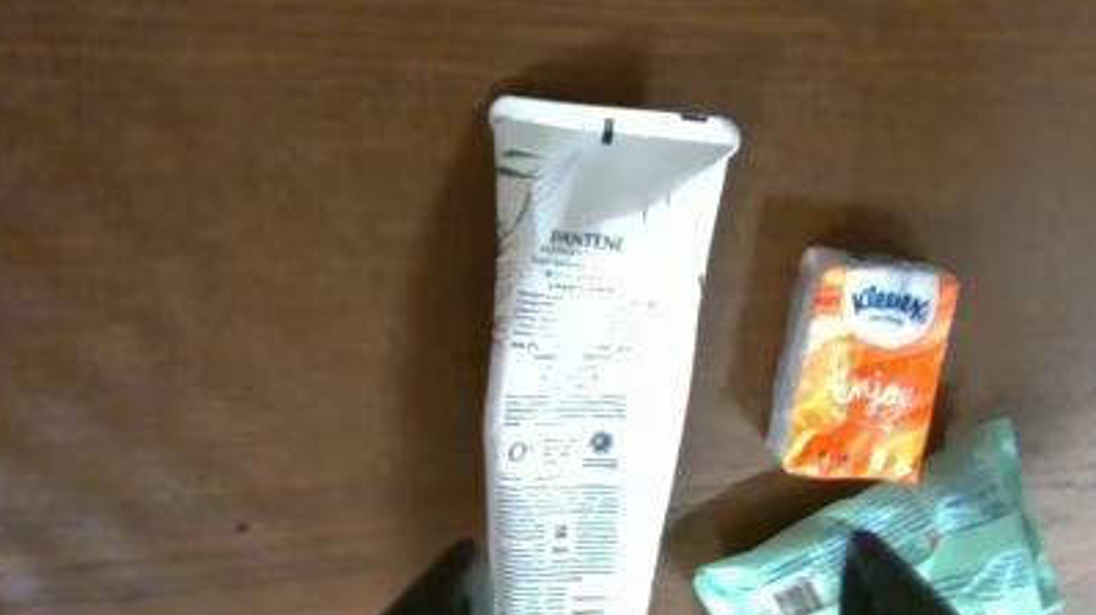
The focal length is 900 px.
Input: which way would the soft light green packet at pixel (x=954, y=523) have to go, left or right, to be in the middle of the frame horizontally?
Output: left
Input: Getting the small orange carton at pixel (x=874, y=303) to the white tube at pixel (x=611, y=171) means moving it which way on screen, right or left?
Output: left
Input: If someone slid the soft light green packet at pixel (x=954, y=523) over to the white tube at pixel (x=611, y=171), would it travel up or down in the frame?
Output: up
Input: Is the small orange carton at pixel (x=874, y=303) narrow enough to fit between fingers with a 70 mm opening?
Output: yep
